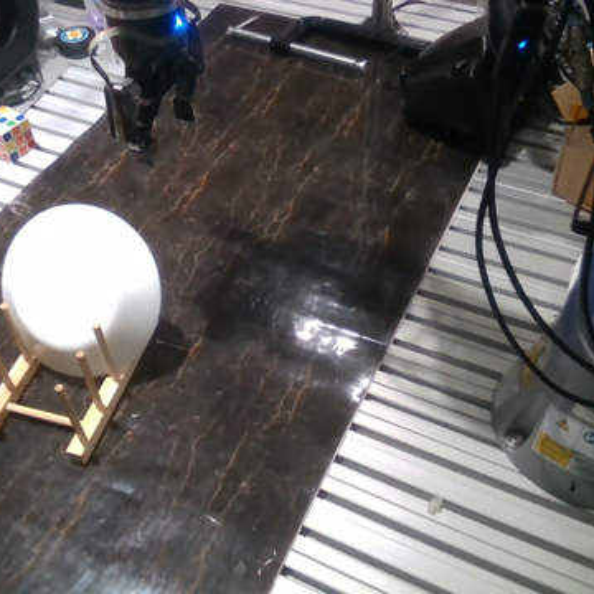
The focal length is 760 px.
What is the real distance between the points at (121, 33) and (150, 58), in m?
0.034
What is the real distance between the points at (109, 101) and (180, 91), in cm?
12.4
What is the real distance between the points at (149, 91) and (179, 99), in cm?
9.4
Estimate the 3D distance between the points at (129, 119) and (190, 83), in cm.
11.3
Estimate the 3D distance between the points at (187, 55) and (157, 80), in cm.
8.2
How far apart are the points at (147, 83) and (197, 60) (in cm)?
9.3
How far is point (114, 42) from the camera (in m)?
0.720
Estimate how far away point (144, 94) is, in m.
0.750
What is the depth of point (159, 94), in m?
0.755
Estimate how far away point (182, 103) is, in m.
0.840
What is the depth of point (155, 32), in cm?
69.7
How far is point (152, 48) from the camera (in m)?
0.708
